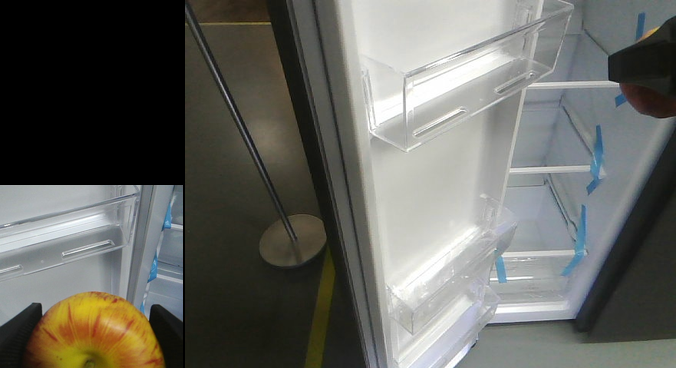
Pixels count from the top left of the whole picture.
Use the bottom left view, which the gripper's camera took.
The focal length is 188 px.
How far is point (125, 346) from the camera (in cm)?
8.8
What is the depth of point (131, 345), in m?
0.088
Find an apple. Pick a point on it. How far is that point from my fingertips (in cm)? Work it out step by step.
Where the fingertips would meet: at (98, 316), depth ≈ 12.0 cm
Apple: at (92, 326), depth ≈ 8.9 cm
Forward = object depth - fingertip depth = 8.9 - 12.0 = -3.1 cm
Right of the fingertips ≈ -0.3 cm
Down from the fingertips ≈ -0.3 cm
Total distance = √(forward² + right² + down²) = √((-3.1)² + (-0.3)² + (-0.3)²) = 3.1 cm
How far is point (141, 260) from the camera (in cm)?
52.0
